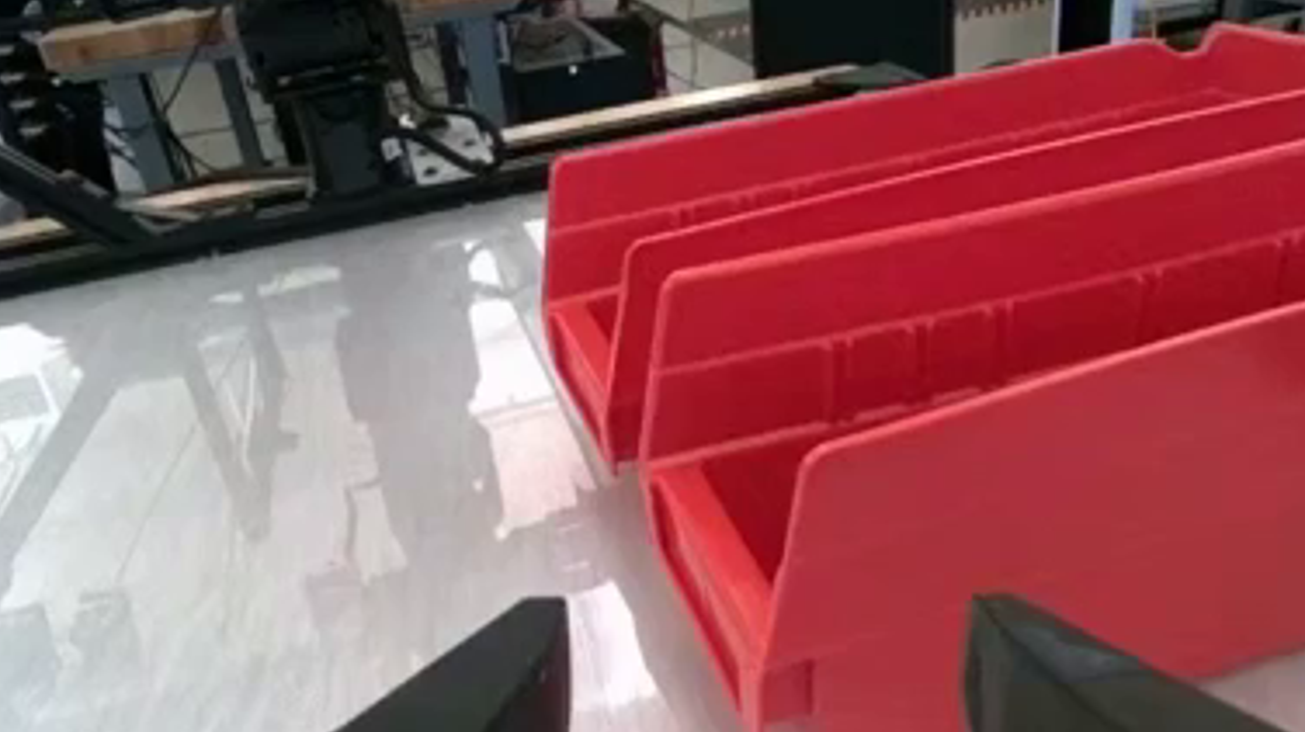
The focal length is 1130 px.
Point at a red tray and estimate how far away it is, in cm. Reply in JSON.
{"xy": [1247, 400], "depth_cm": 23.7}
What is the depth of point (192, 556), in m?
0.371
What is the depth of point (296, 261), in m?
0.605
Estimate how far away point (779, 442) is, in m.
0.316
